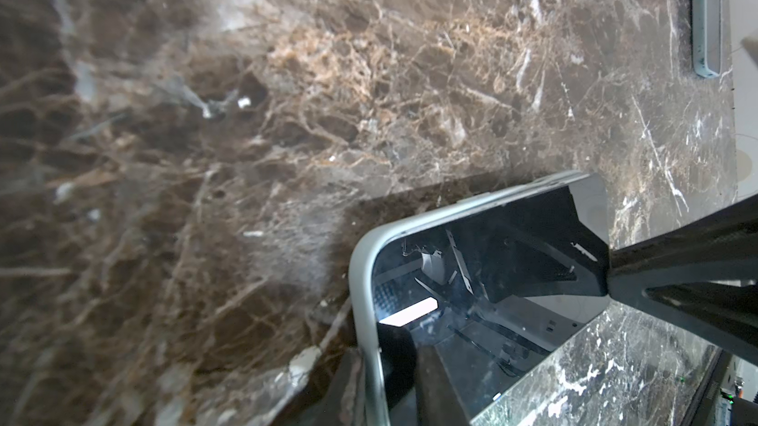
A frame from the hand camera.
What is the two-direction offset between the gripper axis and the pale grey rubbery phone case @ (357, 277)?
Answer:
9 mm left, 25 mm up
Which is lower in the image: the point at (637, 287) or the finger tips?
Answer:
the finger tips
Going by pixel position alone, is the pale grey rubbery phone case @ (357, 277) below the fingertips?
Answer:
no
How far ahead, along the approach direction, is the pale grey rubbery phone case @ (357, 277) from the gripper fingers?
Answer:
9 mm
